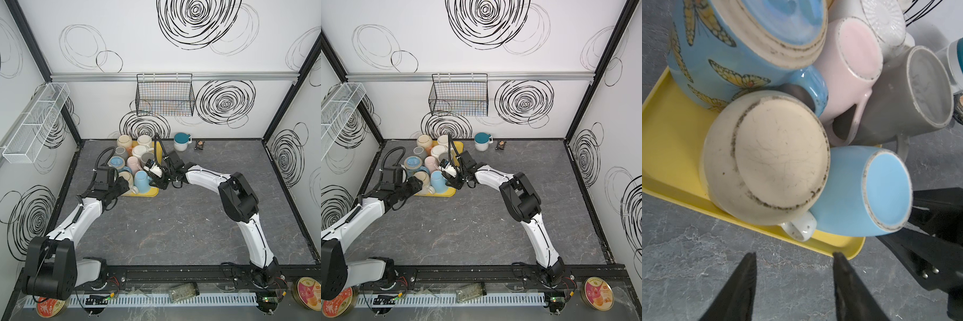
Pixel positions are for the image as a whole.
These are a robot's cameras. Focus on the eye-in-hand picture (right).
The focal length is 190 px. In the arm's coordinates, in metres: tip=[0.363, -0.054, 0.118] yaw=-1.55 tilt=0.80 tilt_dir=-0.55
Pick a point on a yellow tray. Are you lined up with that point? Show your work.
Yellow tray: at (660, 141)
Where the gripper would land if lowered vertically: (741, 227)
Error right in the picture ≈ -0.071 m
Error up in the picture ≈ 0.071 m
Picture right, in the arm's axes = (cos(yaw), sin(yaw)) = (cos(-1.55), sin(-1.55)) = (0.021, -1.000)
Picture up, in the arm's axes = (-sin(yaw), cos(yaw)) = (1.000, 0.021)
Move = error right · picture right + error up · picture up = -0.071 · (0.021, -1.000) + 0.071 · (1.000, 0.021) = (0.070, 0.072) m
Goal = tip + move = (0.363, -0.054) + (0.070, 0.072) = (0.433, 0.018) m
Length of the move = √(0.070² + 0.072²) = 0.100 m
Lined up (within 0.02 m)? 0.100 ≥ 0.02, so no
